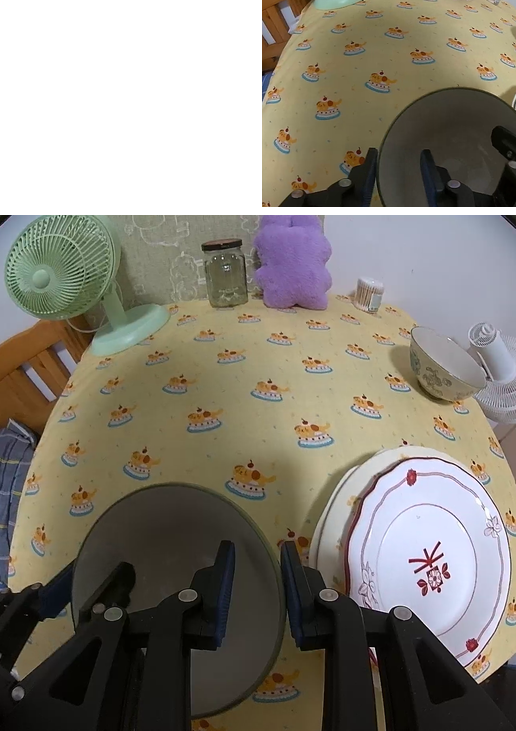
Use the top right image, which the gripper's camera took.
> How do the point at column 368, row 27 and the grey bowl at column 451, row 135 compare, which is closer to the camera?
grey bowl at column 451, row 135
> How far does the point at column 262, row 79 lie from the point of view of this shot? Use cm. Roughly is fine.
64
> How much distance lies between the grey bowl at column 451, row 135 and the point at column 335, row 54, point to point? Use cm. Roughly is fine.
23
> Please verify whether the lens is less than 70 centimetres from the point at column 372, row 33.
Yes.
